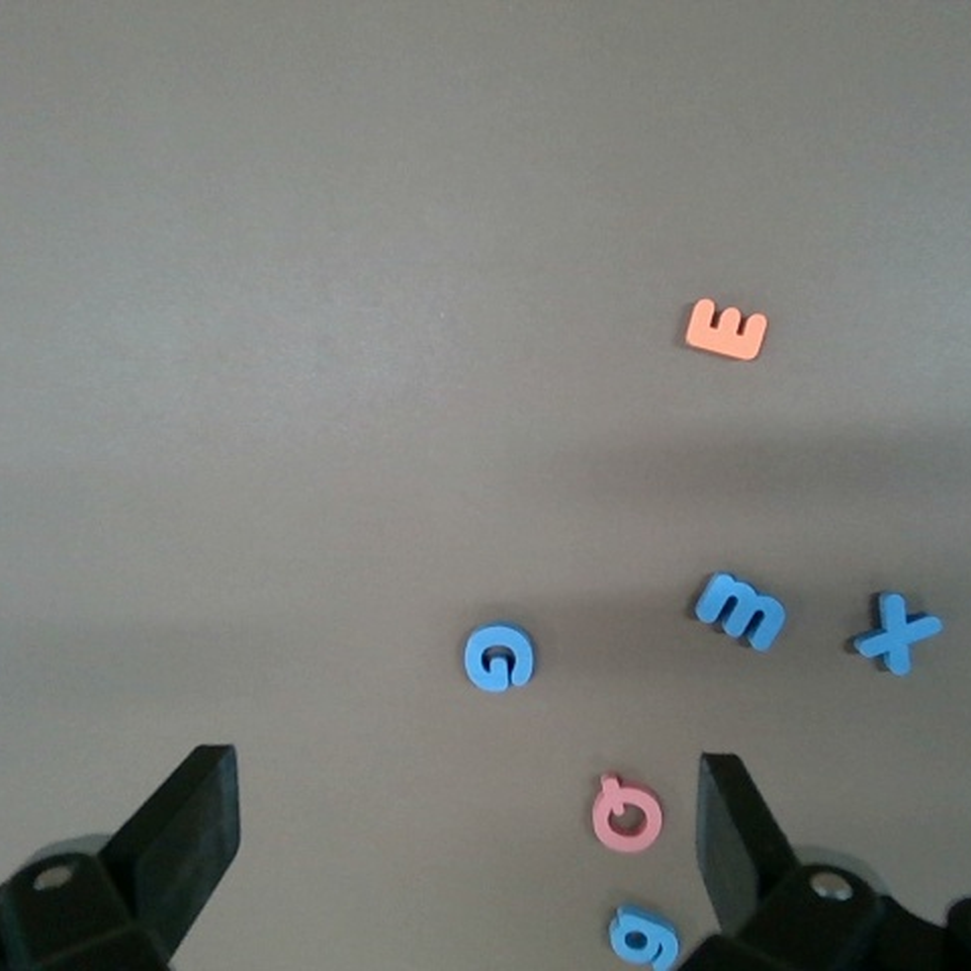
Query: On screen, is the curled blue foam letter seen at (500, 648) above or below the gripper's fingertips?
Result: above
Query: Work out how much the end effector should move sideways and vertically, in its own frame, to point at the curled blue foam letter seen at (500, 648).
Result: right 0.2 centimetres, down 2.9 centimetres
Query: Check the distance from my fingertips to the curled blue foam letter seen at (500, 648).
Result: about 20.7 centimetres
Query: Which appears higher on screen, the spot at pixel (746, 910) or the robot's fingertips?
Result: the robot's fingertips
